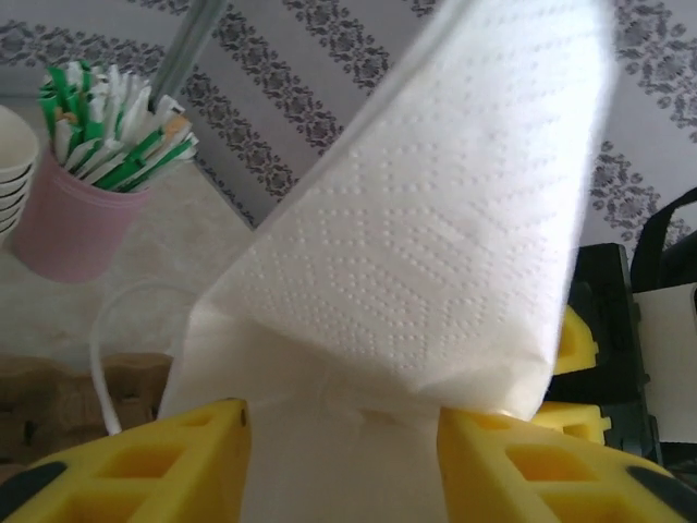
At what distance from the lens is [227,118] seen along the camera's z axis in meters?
0.82

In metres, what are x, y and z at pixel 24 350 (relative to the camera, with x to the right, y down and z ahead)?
(-0.325, 0.087, 0.434)

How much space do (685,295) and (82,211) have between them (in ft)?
1.59

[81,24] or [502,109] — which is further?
[81,24]

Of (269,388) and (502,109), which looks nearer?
(502,109)

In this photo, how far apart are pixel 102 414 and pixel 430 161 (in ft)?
1.35

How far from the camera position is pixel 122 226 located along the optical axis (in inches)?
18.92

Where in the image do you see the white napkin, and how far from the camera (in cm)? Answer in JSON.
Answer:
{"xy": [436, 251], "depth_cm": 7.2}

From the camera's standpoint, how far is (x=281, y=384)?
9.3 centimetres

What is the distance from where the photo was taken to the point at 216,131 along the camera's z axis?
2.764ft

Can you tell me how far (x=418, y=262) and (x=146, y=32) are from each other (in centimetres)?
83.6

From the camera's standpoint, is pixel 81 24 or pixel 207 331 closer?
pixel 207 331

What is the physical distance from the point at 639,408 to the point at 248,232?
705mm

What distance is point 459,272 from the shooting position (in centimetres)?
7.4

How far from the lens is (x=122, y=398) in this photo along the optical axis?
43.4cm

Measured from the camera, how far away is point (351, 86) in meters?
0.70

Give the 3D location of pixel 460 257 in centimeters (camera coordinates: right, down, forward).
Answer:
(2.0, -0.1, 7.3)

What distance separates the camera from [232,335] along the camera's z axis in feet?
0.29
